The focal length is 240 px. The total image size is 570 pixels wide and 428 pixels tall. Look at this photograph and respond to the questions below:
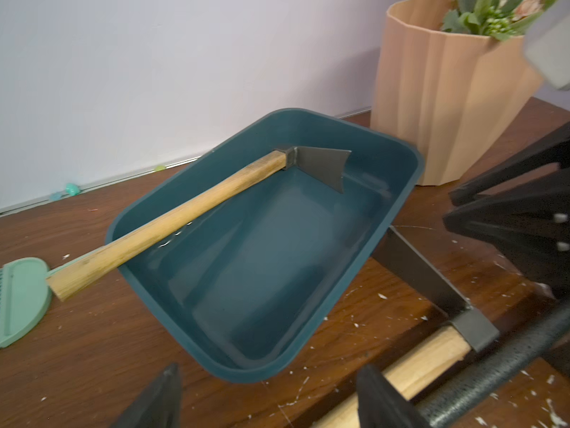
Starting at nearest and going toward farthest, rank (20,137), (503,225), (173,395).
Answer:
1. (173,395)
2. (503,225)
3. (20,137)

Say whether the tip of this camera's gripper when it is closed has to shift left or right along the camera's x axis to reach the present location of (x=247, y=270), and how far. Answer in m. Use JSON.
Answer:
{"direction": "left", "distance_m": 0.041}

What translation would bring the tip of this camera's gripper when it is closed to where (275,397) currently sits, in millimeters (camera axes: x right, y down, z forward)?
(-2, 99, 118)

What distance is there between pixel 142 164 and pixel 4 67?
20.2cm

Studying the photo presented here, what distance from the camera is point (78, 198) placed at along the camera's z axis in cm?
40.1

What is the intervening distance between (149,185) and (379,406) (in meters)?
0.452

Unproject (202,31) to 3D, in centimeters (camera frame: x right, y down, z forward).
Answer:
(-12.7, -25.8, 37.8)

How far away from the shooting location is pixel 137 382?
8.52 inches

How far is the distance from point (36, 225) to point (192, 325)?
1.136 ft

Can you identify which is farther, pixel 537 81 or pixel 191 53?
pixel 191 53

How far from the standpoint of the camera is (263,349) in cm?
23.2

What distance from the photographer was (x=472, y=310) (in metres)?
0.239

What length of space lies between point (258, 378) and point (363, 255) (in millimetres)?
133

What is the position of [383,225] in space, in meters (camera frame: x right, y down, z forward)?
(0.099, 0.012, 0.252)

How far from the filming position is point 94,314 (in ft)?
0.863

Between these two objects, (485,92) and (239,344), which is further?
(485,92)

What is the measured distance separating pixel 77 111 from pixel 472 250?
597mm

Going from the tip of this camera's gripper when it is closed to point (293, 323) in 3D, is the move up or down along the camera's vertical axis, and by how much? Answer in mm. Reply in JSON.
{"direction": "down", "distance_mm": 53}

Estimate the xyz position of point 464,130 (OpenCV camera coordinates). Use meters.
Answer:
(0.212, -0.092, 0.313)

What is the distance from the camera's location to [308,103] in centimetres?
53.4

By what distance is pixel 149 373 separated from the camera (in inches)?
8.73

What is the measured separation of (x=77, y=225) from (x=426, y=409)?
1.622 feet

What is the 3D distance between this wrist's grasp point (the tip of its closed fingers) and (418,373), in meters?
0.174

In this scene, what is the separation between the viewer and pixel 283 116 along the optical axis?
42.3 cm

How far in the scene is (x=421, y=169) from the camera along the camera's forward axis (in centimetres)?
30.5

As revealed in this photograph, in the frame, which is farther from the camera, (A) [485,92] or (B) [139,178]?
(B) [139,178]

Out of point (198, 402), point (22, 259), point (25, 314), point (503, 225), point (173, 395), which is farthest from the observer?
point (22, 259)
